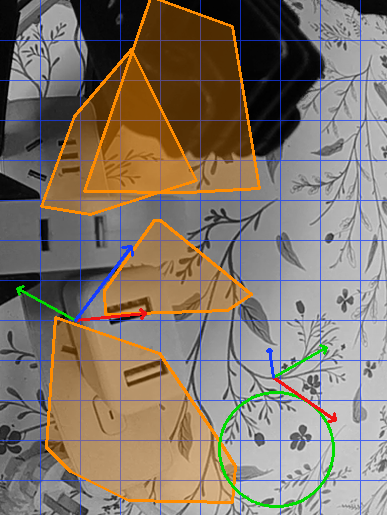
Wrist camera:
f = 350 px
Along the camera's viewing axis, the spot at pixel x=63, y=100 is 13.4 centimeters out.
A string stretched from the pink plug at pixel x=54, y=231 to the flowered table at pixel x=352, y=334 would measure 20.1 centimeters.
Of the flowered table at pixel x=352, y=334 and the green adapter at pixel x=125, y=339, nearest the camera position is the green adapter.
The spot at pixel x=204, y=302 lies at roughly 18.2 centimeters from the camera.
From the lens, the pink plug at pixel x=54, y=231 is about 7.2 centimeters away.
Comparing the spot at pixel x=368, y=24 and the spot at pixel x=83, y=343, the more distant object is the spot at pixel x=368, y=24.
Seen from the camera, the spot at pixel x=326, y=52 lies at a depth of 23.5 centimeters.
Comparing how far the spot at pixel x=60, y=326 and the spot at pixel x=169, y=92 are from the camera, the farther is the spot at pixel x=60, y=326.
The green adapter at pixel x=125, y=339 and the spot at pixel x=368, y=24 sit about 36.8 centimeters from each other.
